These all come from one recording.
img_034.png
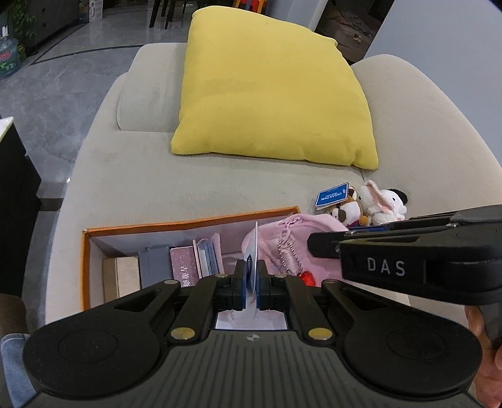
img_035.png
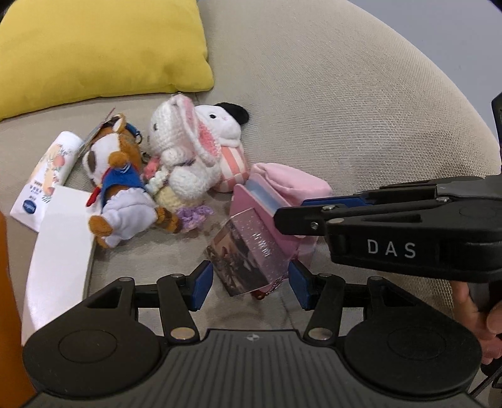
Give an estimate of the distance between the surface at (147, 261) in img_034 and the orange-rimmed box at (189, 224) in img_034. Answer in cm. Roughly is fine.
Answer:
Roughly 6cm.
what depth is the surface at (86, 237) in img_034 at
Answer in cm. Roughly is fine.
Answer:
Roughly 17cm.
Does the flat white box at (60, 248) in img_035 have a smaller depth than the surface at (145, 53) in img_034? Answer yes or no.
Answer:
Yes.
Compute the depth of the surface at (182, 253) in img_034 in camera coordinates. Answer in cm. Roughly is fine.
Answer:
Roughly 21cm.
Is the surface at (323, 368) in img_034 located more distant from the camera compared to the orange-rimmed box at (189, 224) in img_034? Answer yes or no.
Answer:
No.
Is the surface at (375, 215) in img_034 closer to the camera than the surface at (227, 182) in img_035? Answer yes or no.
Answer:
No.
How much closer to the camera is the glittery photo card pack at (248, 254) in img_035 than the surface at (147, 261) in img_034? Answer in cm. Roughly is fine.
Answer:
4cm.
